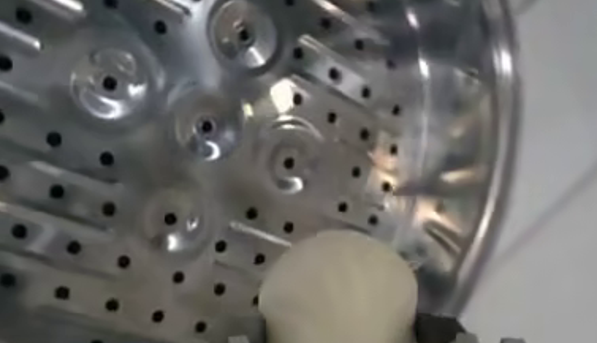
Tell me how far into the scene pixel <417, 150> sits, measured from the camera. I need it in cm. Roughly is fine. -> 33
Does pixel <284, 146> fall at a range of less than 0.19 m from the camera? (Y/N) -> N
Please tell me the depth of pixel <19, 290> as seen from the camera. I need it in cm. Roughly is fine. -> 25
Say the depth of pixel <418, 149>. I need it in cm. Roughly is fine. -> 33
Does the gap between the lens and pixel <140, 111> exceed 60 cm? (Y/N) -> N
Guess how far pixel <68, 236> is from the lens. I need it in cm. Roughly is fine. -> 25
